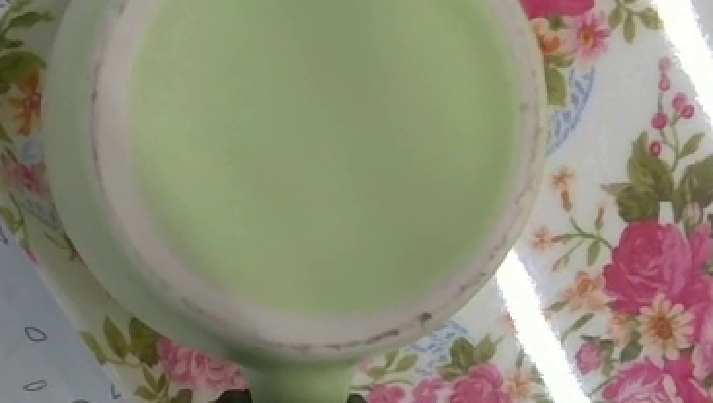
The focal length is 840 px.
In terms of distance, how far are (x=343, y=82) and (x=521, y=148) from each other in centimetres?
2.4

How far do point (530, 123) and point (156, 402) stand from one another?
0.12 metres

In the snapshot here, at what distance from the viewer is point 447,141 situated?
0.345 feet

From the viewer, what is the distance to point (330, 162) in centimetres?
10.2

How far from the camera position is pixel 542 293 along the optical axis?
0.22 metres

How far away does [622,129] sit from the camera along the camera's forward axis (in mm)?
222

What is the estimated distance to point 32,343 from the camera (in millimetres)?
196

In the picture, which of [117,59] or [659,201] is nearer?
[117,59]

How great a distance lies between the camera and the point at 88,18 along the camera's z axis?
0.10 meters

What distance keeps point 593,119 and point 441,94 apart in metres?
0.13

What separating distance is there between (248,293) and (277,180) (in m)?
0.01

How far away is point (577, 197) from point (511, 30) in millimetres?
121

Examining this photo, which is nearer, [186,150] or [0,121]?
[186,150]

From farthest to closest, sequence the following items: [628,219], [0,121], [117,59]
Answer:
[628,219] > [0,121] > [117,59]

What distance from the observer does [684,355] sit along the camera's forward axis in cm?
22.9

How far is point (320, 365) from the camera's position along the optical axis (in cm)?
10.5

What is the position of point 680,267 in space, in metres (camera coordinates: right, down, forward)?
(0.086, 0.018, 0.227)

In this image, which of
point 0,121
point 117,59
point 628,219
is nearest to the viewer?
point 117,59

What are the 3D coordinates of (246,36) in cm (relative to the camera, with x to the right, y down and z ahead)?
(-1.3, -1.9, 10.0)

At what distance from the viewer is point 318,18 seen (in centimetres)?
10.1

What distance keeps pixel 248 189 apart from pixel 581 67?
0.14 meters

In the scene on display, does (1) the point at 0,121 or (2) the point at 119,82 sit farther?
(1) the point at 0,121

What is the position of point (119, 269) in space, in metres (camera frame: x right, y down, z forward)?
(-0.030, 0.009, 0.104)
